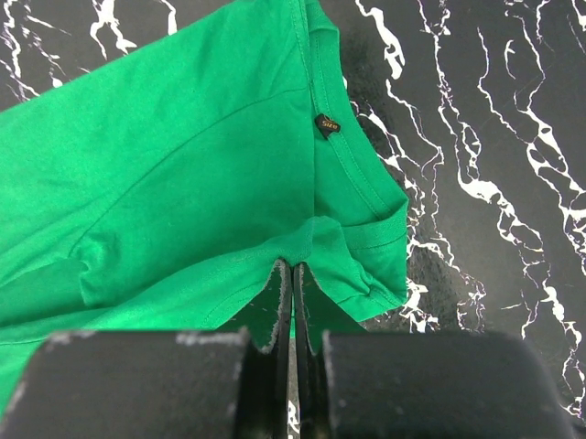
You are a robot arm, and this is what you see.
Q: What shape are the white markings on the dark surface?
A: Thin, jagged, branching lines
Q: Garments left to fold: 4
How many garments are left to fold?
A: There are 4 garments left to fold.
Q: Tell me the distance from the camera to the neck label at [326, 124]. I need it in m.
A: 0.255
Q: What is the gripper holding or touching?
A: Green fabric
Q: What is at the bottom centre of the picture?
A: Black gripper fingers
Q: For this image, determine the depth of the point at [344, 322]. I need it in m.
A: 0.086
